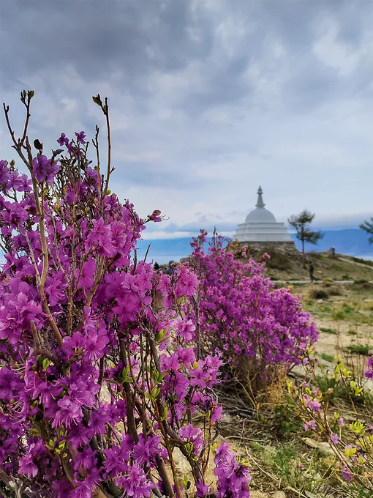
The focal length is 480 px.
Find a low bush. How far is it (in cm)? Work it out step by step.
Position in the image: (247, 316)
Edges: (193, 242), (282, 369)
Apparent size = sqrt((282 - 193)**2 + (369 - 242)**2) = 155 px
Real size ~ 138.1 cm
Depth = focal length * real size / apparent size = 480 * 138.1 / 155 = 427.7 cm
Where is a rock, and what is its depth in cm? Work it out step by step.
Position in the image: (319, 446)
Edges: (303, 439), (334, 453)
Apparent size = sqrt((334 - 303)**2 + (453 - 439)**2) = 34 px
Real size ~ 26.9 cm
Depth = focal length * real size / apparent size = 480 * 26.9 / 34 = 379.8 cm
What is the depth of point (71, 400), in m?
2.958
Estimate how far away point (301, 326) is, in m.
4.327
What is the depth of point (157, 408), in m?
3.061
